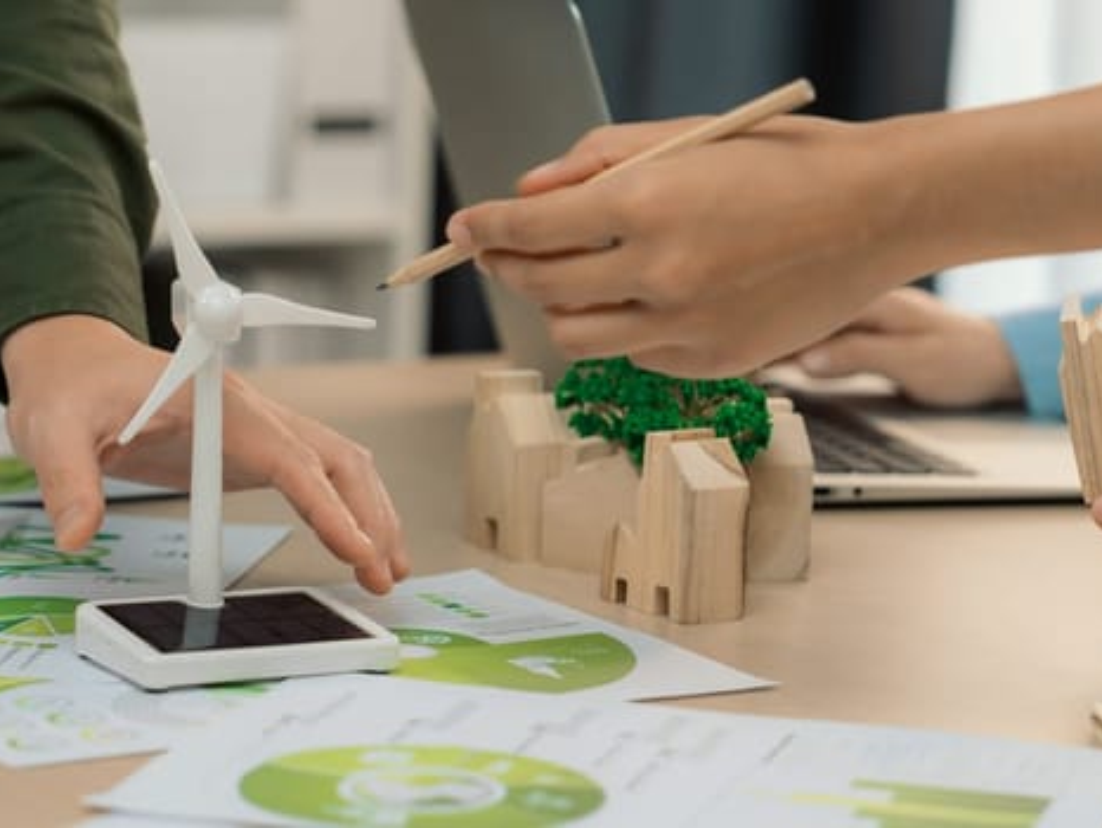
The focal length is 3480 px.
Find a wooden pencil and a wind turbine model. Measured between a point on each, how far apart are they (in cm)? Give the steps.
Wooden pencil: at (679, 140), depth ≈ 115.2 cm
Wind turbine model: at (206, 611), depth ≈ 115.2 cm
Difference across the image ≈ 22.1 cm
Depth difference = 115.2 - 115.2 = 0.0 cm
Distance = sqrt(difference across the image^2 + depth difference^2) = sqrt(22.1^2 + 0.0^2) = 22.1 cm
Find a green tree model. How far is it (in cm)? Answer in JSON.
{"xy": [660, 405], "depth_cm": 128.6}
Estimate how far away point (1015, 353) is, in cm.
165.2
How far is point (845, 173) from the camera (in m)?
1.136
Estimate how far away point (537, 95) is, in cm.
146.0
